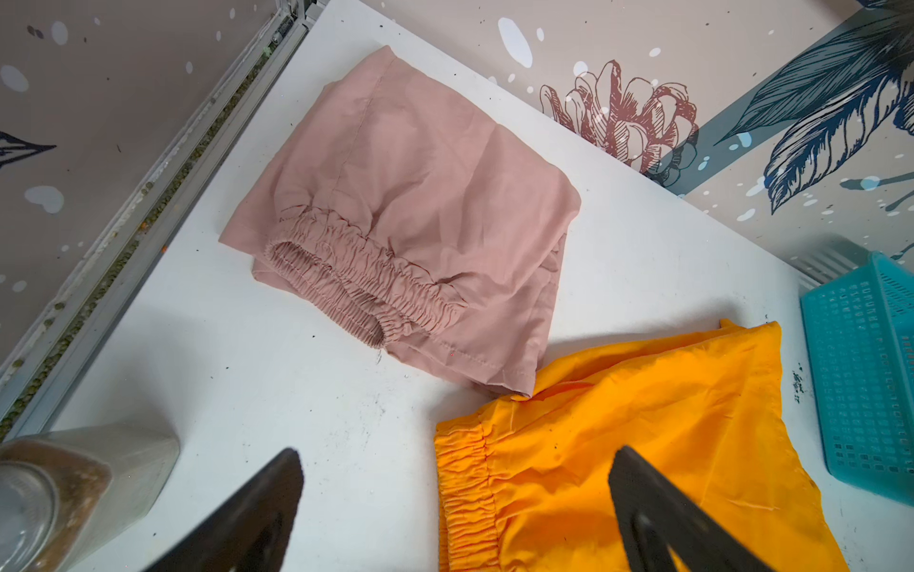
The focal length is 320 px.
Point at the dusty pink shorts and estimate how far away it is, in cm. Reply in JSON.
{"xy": [411, 223], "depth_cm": 29.7}
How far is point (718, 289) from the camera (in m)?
0.502
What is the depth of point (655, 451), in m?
0.330
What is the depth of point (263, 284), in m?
0.275
